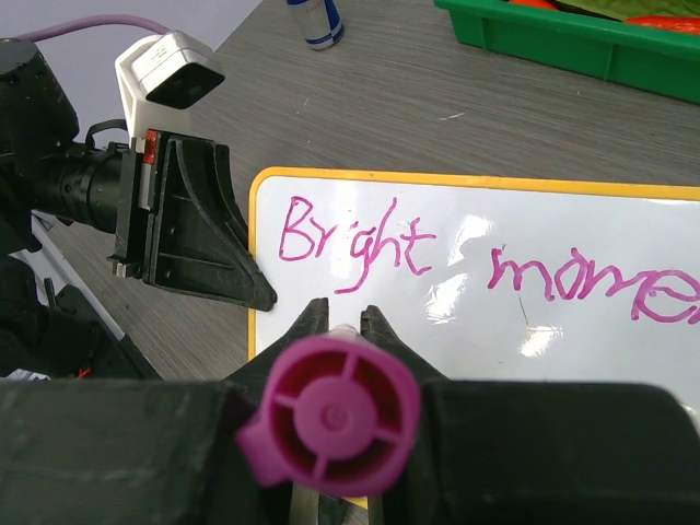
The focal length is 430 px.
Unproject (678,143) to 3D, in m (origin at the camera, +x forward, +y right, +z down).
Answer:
(0.325, 0.251, -0.091)

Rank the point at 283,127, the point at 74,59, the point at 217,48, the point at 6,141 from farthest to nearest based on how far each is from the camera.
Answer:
1. the point at 217,48
2. the point at 74,59
3. the point at 283,127
4. the point at 6,141

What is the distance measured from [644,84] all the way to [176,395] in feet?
1.418

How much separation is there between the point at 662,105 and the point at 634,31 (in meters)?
0.069

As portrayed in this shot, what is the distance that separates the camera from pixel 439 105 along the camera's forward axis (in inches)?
16.94

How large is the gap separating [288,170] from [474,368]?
0.156 meters

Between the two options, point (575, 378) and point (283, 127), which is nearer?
point (575, 378)

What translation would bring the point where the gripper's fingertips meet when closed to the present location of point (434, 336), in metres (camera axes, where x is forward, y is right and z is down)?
(0.079, 0.047, 0.022)

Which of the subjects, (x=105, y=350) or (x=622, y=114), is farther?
(x=105, y=350)

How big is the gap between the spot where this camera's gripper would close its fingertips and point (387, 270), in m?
0.092

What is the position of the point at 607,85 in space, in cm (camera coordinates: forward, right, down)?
(36.9, 22.3, -15.4)

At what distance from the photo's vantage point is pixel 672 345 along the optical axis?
7.02 inches

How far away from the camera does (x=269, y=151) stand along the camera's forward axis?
0.494 meters

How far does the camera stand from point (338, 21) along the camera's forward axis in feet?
1.730

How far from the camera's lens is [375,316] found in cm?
12.8

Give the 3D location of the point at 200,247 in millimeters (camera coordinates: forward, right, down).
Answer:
(280, -99, -9)

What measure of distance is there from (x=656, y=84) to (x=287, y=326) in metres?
0.345

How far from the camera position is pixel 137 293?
467mm

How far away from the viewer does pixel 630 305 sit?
18.4 centimetres

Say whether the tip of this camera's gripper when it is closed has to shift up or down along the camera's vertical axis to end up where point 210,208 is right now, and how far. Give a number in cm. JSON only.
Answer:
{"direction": "up", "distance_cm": 5.2}

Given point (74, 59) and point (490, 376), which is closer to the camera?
point (490, 376)

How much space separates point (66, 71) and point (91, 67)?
0.104 feet

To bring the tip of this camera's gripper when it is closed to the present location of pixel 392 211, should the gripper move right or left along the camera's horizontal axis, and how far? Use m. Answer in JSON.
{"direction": "right", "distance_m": 0.025}

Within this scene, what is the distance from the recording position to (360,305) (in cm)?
24.9

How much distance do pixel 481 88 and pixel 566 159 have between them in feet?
0.394

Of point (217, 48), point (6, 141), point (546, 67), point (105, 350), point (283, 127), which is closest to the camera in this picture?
point (6, 141)

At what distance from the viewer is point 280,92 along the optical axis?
1.760 ft
